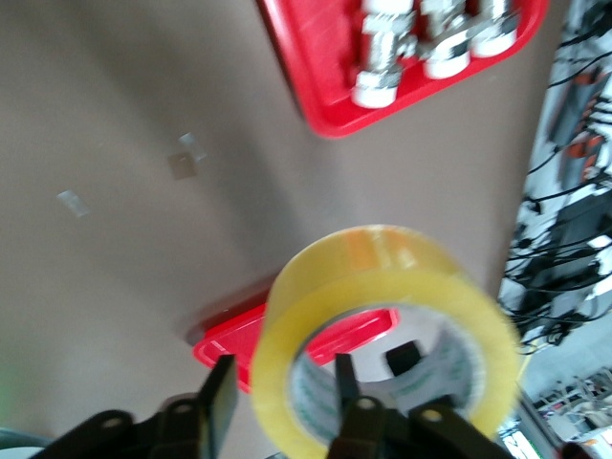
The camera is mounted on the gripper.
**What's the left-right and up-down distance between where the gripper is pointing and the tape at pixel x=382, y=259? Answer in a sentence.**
In the wrist camera view, aligning the jaws with the tape at pixel x=382, y=259 takes a move of 4.1 cm to the right and 5.2 cm up.

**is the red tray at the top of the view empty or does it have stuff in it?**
It has stuff in it, several shiny metal fittings with white ends.

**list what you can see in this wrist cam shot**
A roll of yellow tape, black gripper fingers, two red trays, metal fittings with white ends, a grey-brown table surface and some dark cables.

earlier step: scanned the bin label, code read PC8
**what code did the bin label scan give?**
The bin label read PC8.

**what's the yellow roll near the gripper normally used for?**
It's packing tape, normally used for sealing boxes and packages.

